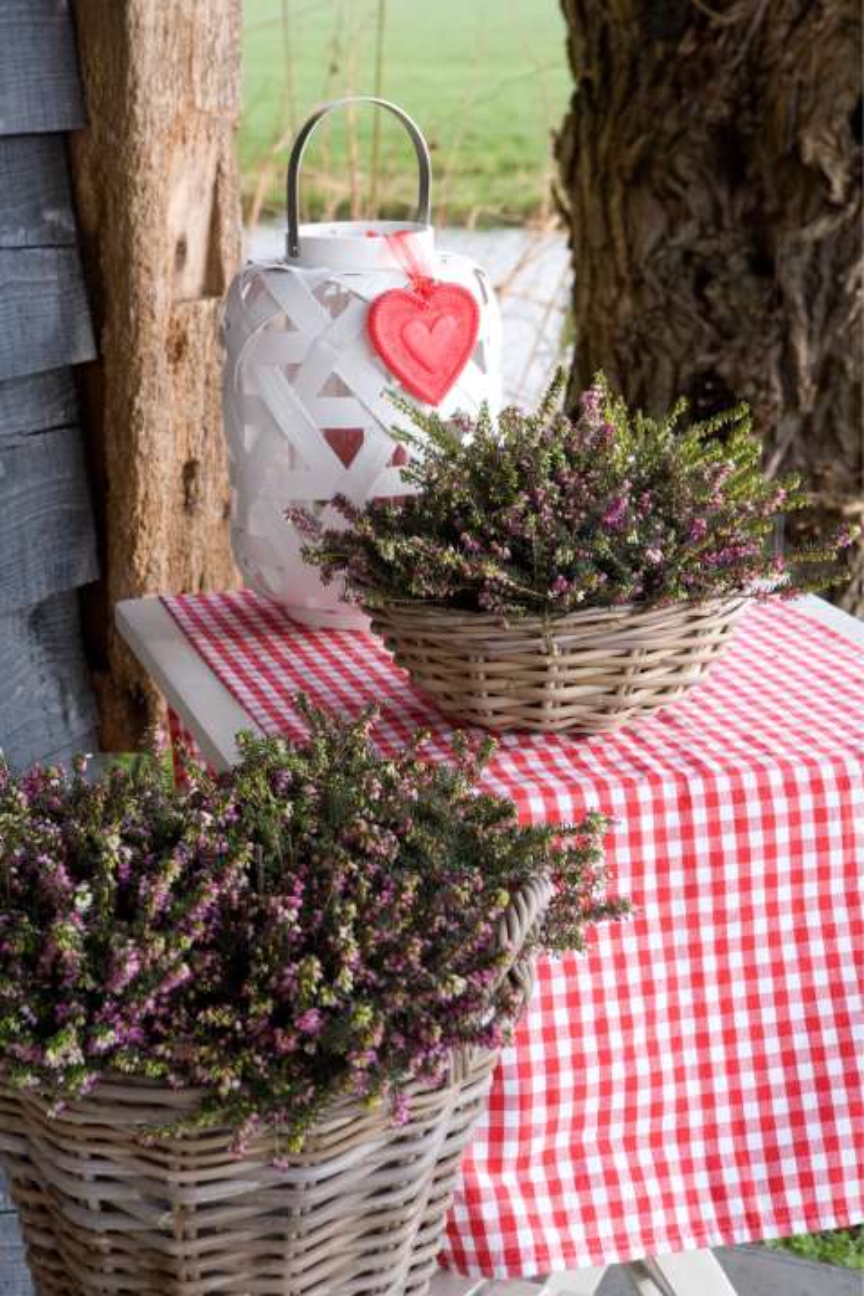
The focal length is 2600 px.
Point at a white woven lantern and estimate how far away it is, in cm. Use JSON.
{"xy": [332, 378], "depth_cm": 200.5}
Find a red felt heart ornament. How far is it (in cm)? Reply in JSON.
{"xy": [425, 335], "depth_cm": 200.6}
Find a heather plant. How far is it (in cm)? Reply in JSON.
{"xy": [573, 515], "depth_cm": 179.0}
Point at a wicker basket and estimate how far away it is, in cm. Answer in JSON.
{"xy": [558, 661], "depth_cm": 179.6}
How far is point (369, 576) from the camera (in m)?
1.844
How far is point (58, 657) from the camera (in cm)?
249.6
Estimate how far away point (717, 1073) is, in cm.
182.7
